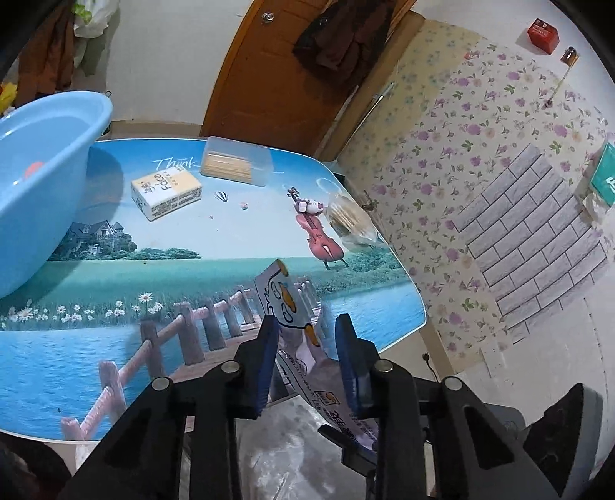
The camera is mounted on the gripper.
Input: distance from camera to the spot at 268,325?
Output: 10.6 cm
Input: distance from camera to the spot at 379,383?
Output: 7.0 cm
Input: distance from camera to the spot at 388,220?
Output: 132.0 cm
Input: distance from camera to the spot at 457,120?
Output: 86.8 cm
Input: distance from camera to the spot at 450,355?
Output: 96.1 cm
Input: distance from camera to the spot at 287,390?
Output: 15.0 cm
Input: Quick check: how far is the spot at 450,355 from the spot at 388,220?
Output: 82.8 cm
